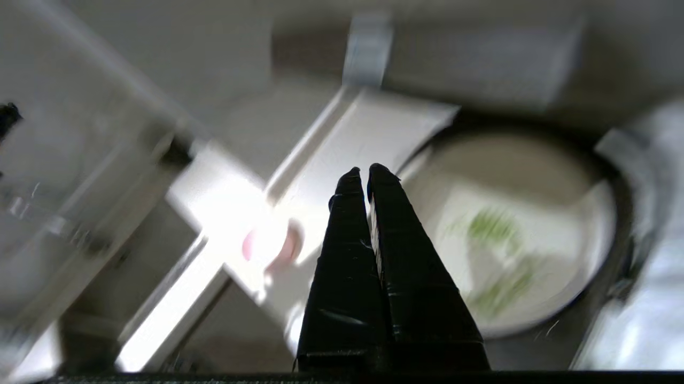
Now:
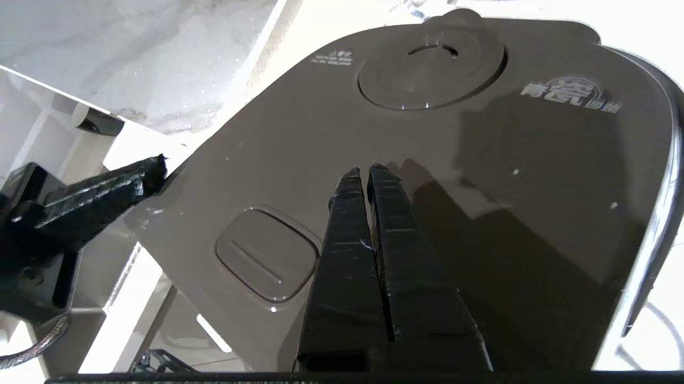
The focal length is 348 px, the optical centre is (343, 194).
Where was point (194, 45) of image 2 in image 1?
[281, 95]
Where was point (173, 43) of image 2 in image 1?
[267, 91]
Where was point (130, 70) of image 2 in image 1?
[231, 105]
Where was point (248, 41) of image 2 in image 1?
[320, 100]
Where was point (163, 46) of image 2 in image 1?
[259, 91]
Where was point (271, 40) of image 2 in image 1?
[338, 101]
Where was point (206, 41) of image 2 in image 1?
[290, 94]
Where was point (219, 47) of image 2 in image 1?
[298, 100]
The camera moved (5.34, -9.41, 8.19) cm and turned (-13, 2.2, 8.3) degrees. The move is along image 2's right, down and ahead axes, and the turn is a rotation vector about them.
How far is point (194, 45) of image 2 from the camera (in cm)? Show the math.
Match in image 1: (281, 95)
Lens distortion: small
Corrected for the turn = (281, 95) rotated by (13, -2.2, -8.3) degrees = (239, 14)
Parallax in x = 239 - 194 = 45 px
Pixels from centre = 239 - 343 = -104 px
Depth = (focal length * move right - pixels from centre * move ahead) / parallax = (348 * 5.34 - (-104) * 8.19) / 45 = (1858.32 - (-851.76)) / 45 = 2710.08 / 45 = 60.2 cm
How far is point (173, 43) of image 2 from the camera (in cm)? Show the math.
Match in image 1: (267, 91)
Lens distortion: small
Corrected for the turn = (267, 91) rotated by (13, -2.2, -8.3) degrees = (223, 11)
Parallax in x = 223 - 173 = 50 px
Pixels from centre = 223 - 343 = -120 px
Depth = (focal length * move right - pixels from centre * move ahead) / parallax = (348 * 5.34 - (-120) * 8.19) / 50 = (1858.32 - (-982.8)) / 50 = 2841.12 / 50 = 56.8 cm
